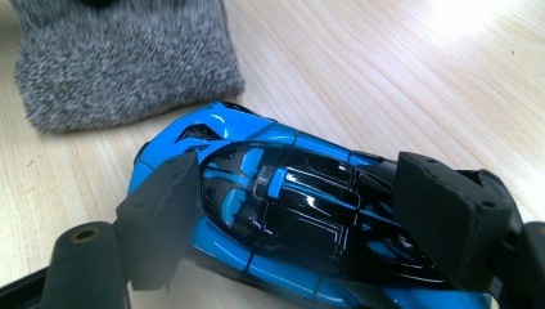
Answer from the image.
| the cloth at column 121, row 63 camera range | 139 millimeters |
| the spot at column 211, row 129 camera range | 121 millimeters |
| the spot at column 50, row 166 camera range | 133 millimeters |
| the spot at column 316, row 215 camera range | 99 millimeters |
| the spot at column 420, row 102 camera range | 167 millimeters |
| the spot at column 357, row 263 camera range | 94 millimeters |
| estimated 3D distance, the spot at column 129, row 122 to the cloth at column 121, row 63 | 30 millimeters |
